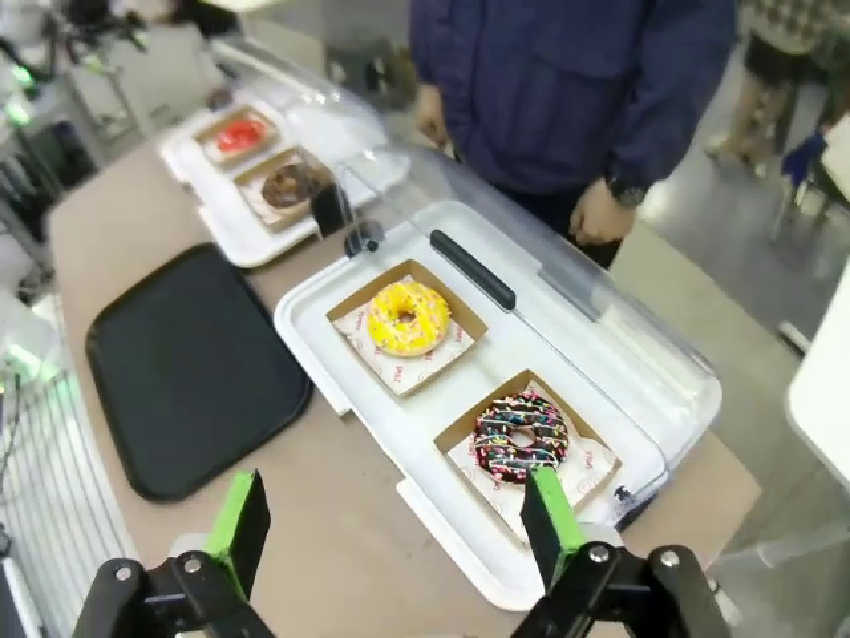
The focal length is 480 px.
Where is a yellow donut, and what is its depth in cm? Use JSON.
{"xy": [408, 315], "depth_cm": 55.8}
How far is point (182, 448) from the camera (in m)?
0.51
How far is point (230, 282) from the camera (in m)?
0.63
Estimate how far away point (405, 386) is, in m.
0.53
